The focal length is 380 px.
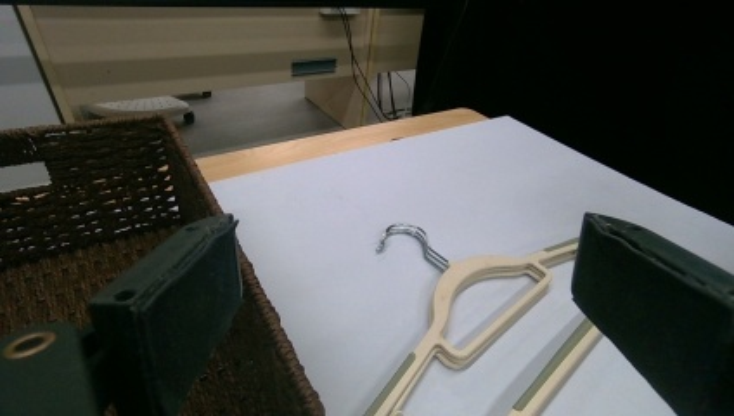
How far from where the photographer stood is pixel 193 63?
1.314 metres

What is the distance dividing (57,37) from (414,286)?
1.316 metres

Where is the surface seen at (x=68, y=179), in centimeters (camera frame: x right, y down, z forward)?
(-24.9, -2.4, 31.0)

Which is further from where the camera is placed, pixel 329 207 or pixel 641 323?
pixel 329 207

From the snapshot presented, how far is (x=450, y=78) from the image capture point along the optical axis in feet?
4.945

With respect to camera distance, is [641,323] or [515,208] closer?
[641,323]

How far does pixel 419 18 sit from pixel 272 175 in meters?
1.498

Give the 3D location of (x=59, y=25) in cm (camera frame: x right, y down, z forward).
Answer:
(-88.1, -52.4, 106.8)

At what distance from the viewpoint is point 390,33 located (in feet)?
5.427

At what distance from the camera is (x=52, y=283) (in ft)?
1.007

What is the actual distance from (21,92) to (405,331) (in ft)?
4.402

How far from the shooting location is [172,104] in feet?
5.693

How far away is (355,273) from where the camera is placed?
1.193 ft

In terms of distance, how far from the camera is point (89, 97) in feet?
3.942

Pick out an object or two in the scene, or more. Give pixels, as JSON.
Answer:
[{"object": "hanger", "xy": [485, 304]}]

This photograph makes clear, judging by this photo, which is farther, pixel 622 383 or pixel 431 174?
pixel 431 174

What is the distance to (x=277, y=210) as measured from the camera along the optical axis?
16.82 inches

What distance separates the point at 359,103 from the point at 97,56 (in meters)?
1.046
